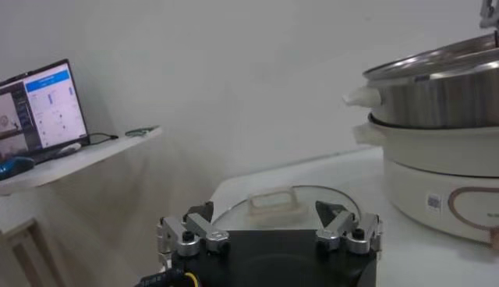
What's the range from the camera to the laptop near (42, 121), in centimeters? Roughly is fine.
Depth: 76 centimeters.
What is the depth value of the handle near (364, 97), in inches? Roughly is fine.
Its depth is about 14 inches.
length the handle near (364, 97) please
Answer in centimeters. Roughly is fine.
My estimate is 5 centimeters.
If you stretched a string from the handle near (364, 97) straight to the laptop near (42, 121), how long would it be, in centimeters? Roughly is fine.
It comes to 89 centimeters.
